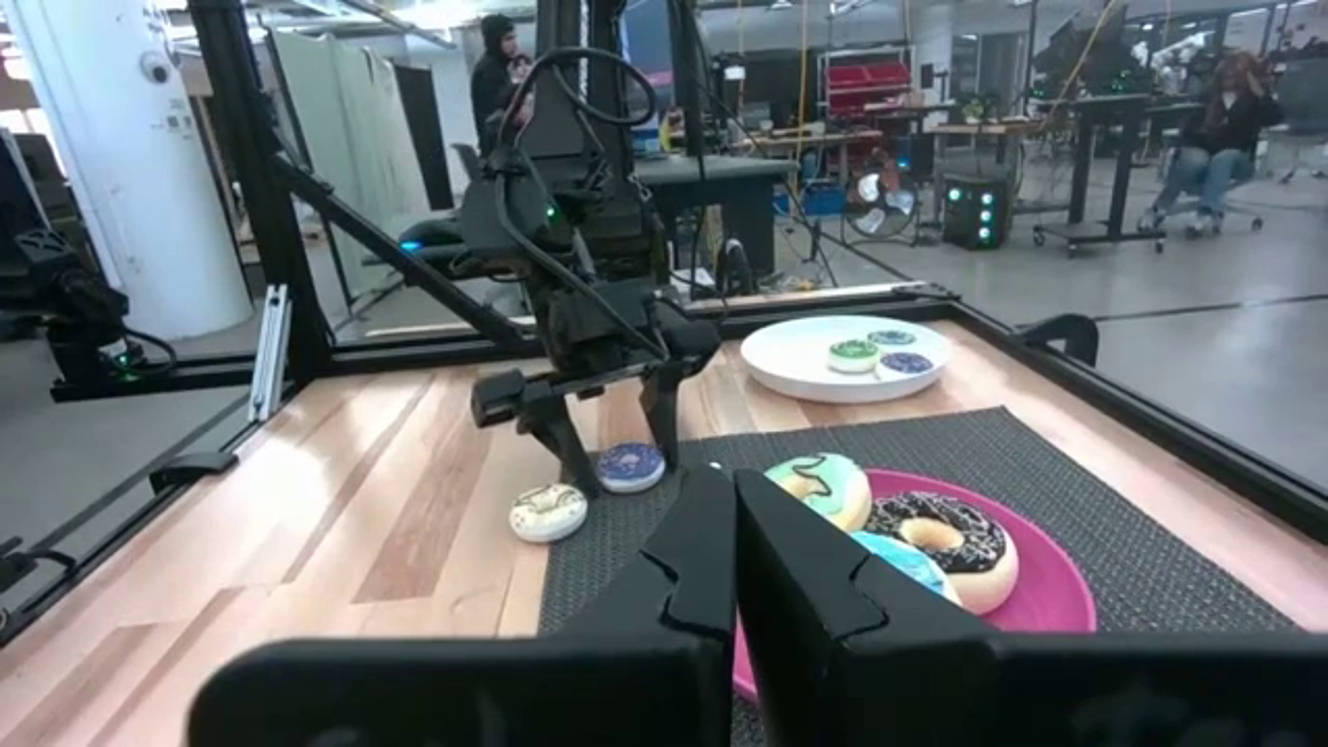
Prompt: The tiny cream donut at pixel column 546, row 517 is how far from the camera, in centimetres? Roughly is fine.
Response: I'd say 42 centimetres.

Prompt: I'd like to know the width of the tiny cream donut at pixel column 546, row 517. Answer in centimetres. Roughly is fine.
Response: Best guess: 5 centimetres.

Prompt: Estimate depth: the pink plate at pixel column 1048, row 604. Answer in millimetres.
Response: About 310 millimetres.

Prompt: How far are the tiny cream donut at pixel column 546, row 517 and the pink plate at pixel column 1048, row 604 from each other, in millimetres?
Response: It's about 275 millimetres.

